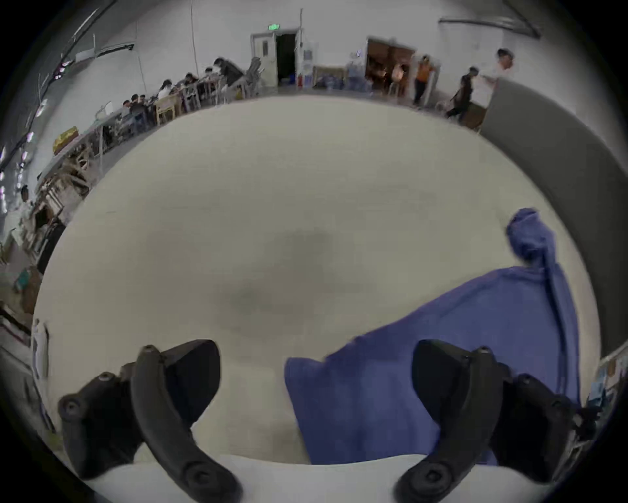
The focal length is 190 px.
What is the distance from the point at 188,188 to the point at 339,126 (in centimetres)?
39.1

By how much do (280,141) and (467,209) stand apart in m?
0.388

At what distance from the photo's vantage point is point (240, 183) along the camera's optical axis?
10.21 inches

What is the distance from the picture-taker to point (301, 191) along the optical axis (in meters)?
0.249

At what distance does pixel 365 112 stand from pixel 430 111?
584.4 cm

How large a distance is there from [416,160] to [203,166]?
1.421 feet

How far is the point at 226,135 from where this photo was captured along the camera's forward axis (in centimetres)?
40.1

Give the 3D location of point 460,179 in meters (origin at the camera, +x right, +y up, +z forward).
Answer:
(0.312, 0.155, 0.299)

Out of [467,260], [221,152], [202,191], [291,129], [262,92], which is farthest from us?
[262,92]

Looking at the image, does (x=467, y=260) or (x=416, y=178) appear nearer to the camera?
(x=467, y=260)

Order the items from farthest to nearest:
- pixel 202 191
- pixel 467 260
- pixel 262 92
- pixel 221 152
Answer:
pixel 262 92
pixel 221 152
pixel 202 191
pixel 467 260

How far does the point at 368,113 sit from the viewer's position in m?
0.546

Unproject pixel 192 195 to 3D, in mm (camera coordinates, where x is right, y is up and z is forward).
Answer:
(-193, 89, 248)

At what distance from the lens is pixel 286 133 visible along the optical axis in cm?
38.1

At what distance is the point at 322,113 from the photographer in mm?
508

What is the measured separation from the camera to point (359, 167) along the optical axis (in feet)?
0.944

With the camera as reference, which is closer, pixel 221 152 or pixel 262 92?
pixel 221 152

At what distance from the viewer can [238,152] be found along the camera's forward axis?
1.067ft

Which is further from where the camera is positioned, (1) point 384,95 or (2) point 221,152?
(1) point 384,95

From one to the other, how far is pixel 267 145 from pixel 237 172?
0.112 metres

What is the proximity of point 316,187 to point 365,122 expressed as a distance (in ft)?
1.295

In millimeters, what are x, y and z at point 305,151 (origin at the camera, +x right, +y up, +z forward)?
(-17, 189, 318)

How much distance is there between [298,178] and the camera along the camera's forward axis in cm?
26.4
